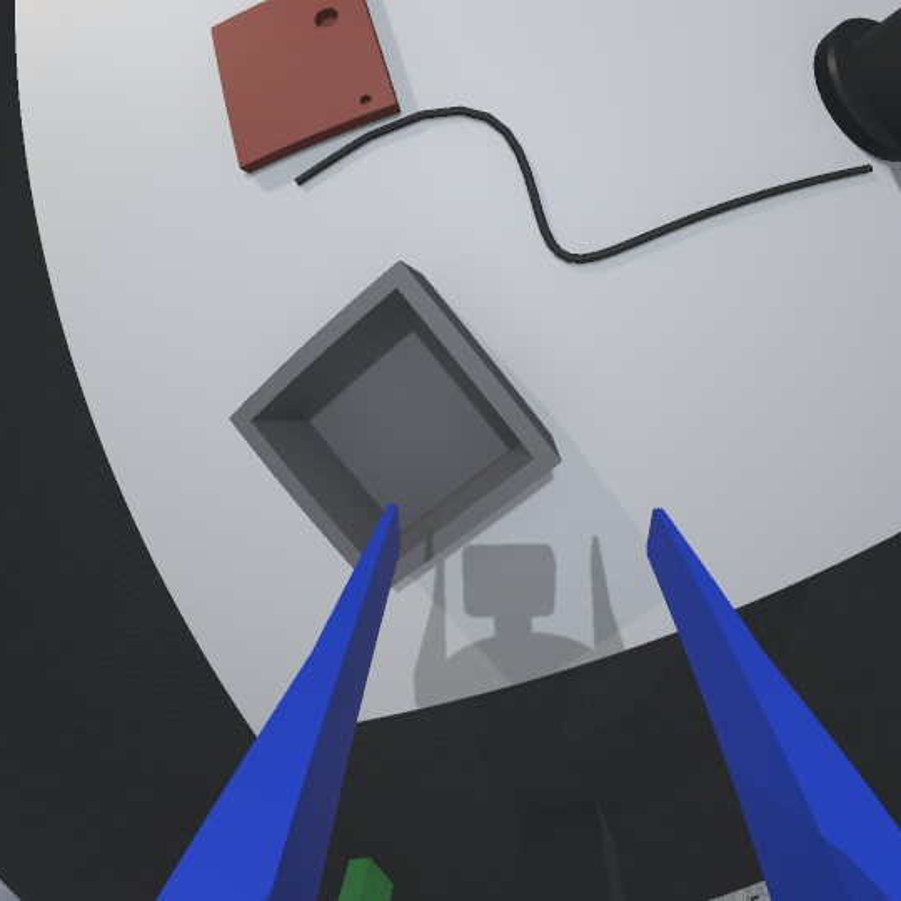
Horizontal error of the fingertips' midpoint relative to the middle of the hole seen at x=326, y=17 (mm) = 248
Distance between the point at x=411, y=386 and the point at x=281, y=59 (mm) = 193
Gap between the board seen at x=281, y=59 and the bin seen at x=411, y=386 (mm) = 87
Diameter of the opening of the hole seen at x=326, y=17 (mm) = 13
